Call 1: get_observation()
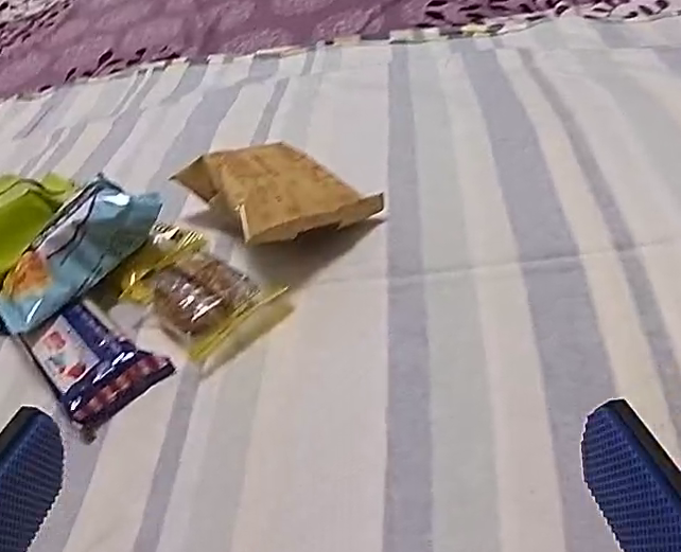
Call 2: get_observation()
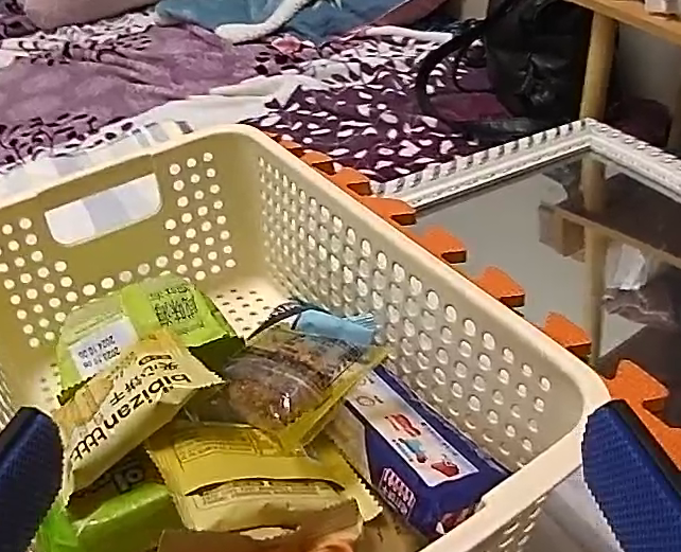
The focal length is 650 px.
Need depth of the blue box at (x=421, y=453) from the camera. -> 9.0 inches from the camera.
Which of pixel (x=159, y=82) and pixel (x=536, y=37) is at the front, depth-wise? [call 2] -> Looks like pixel (x=536, y=37).
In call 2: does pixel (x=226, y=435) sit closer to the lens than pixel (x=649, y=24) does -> Yes
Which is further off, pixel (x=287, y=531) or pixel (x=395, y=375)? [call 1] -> Pixel (x=395, y=375), it's more distant.
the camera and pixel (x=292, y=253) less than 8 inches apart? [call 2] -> No
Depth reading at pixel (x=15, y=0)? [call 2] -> Approximately 56.0 inches.
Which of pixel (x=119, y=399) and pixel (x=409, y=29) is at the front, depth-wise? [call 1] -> Pretty sure it's pixel (x=119, y=399).
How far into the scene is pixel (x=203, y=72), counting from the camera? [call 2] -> Looks like 40.0 inches.
